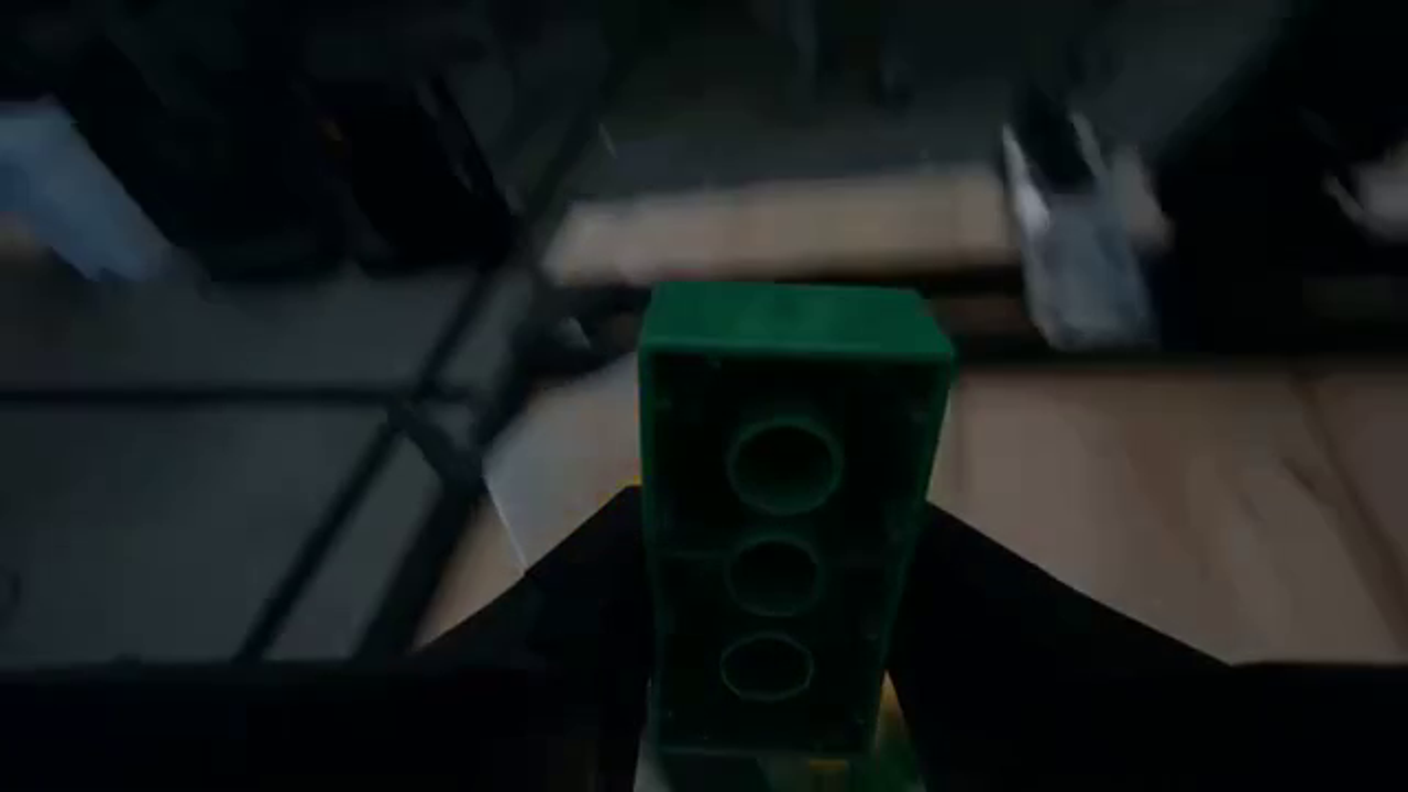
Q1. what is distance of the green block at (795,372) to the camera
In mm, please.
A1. 70

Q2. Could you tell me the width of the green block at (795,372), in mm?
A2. 30

